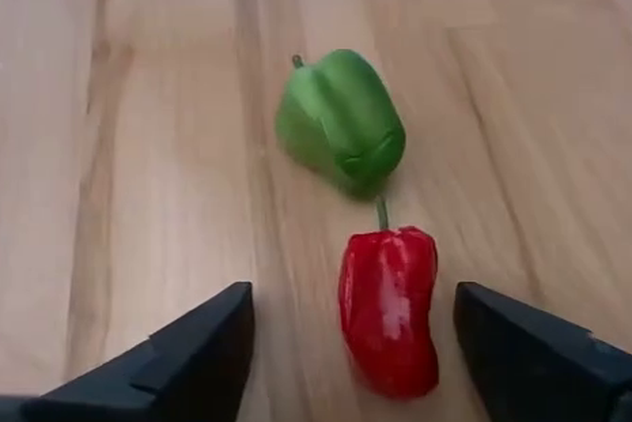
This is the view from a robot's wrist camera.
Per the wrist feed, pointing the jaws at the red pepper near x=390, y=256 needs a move up.
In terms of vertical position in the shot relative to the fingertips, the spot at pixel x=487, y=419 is further down.
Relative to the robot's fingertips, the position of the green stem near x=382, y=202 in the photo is higher.
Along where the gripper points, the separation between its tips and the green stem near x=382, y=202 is 2.1 cm.
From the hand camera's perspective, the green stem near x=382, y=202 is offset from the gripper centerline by 2.2 cm up.
